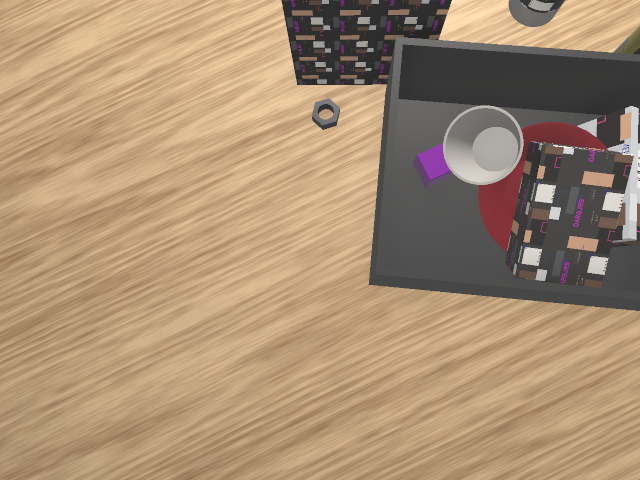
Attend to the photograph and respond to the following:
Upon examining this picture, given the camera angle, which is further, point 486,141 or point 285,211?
point 285,211

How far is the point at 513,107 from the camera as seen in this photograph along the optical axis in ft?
2.764

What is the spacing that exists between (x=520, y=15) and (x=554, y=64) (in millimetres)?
196

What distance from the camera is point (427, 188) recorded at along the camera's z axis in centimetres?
83.1

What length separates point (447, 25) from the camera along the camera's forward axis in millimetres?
873

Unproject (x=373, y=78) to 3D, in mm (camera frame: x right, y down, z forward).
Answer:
(81, -246, 840)

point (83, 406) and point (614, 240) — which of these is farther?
point (83, 406)

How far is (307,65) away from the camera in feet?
2.628

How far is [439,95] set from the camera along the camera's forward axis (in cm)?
82.7

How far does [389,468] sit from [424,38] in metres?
0.588

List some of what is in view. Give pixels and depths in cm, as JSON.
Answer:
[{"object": "cup", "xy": [483, 145], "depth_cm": 71.7}, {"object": "box", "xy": [567, 213], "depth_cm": 64.8}]

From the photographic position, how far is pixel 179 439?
0.793 metres

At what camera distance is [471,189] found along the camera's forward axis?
0.828 meters

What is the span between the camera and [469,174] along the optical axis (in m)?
0.672

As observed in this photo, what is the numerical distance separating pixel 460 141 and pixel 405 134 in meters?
0.168

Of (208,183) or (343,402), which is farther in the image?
(208,183)

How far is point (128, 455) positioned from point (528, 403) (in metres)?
0.576

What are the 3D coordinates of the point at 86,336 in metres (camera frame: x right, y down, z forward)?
(-0.347, 0.144, 0.821)
